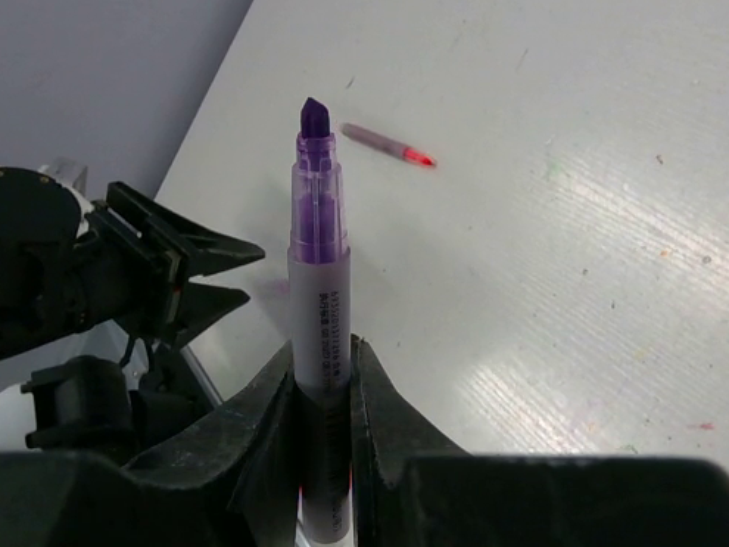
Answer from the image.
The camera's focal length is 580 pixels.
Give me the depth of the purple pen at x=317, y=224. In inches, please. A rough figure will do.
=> 4 in
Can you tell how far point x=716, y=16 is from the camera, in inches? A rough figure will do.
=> 13 in
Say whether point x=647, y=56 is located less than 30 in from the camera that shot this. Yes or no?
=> yes
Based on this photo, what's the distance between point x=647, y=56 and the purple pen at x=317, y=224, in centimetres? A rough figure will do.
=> 34 cm
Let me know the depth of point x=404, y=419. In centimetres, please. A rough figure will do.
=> 9 cm
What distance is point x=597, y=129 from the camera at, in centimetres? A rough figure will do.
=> 36 cm
